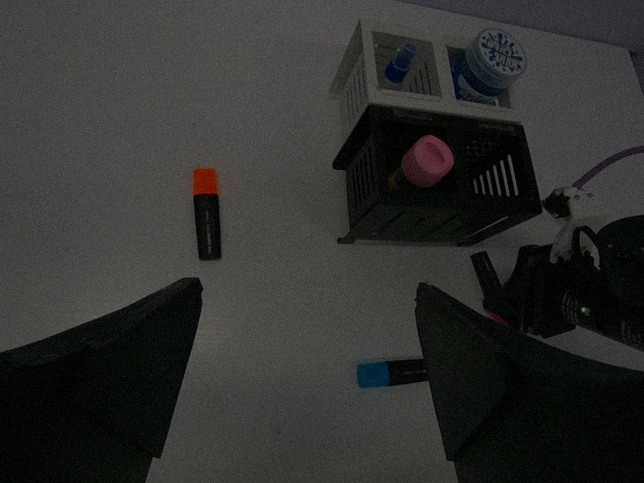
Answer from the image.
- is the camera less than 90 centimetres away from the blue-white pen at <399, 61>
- yep
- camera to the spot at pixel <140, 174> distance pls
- The spot at pixel <140, 174> sits about 44.1 centimetres away.
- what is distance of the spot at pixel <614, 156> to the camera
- Approximately 65.4 centimetres.
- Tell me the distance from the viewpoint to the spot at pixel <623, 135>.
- About 68.5 centimetres from the camera.
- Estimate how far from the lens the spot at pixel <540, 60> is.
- 68.3 centimetres from the camera.
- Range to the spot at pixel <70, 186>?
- Depth: 41.6 centimetres.
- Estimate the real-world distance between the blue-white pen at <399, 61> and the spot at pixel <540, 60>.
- About 43.1 centimetres.
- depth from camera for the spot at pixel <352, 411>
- Depth: 43.0 centimetres.
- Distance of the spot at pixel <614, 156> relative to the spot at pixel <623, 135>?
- The distance is about 6.6 centimetres.
